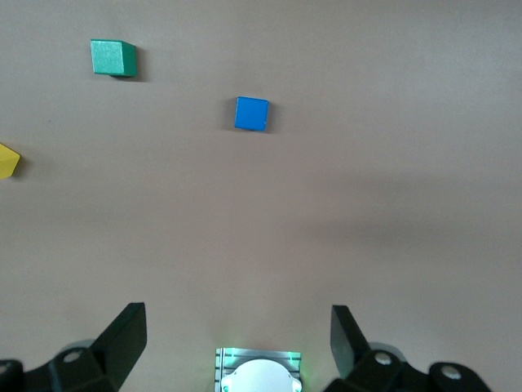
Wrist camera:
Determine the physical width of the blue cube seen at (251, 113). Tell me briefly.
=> roughly 0.054 m
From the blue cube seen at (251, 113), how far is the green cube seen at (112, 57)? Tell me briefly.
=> About 0.227 m apart.
